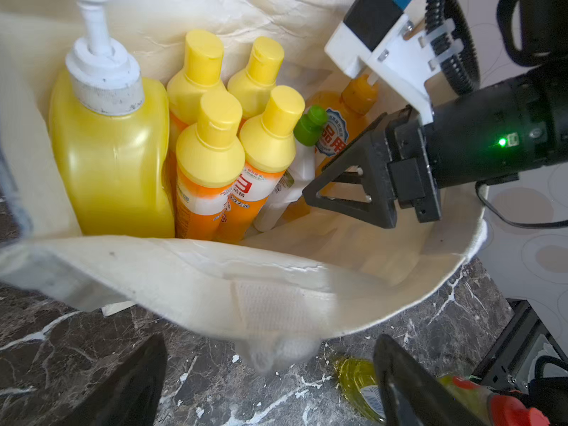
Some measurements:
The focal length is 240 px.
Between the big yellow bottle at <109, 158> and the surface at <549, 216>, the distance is 79 cm.
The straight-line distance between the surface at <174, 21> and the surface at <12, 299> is 32 cm.
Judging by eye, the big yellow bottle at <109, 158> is 14 cm from the camera.
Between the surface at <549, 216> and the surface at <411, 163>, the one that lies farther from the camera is the surface at <549, 216>.
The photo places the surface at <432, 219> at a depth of 17 cm.
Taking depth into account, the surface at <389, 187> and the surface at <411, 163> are 2 cm apart.
